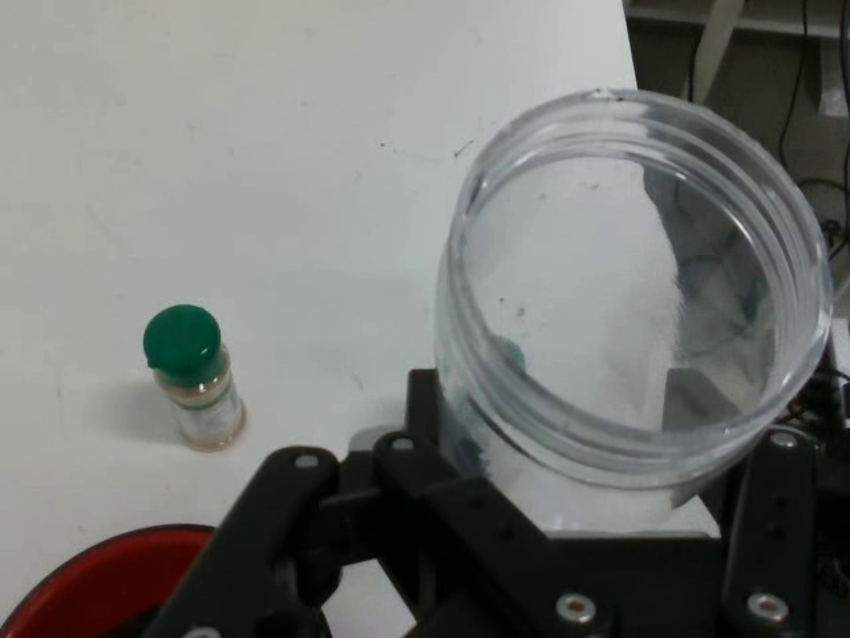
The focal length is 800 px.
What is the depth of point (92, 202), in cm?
56.0
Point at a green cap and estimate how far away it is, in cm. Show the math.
Pixel: (181, 342)
Opposite edges: (176, 305), (188, 385)
Size in the image = sqrt((188 - 176)**2 + (385 - 305)**2) = 81 px
Physical size ~ 4.0 cm
Depth = focal length * physical size / size in the image = 800 * 4.0 / 81 = 39.5 cm
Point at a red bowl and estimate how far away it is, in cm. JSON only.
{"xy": [128, 574], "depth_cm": 38.4}
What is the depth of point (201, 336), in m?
0.392
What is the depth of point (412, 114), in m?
0.625
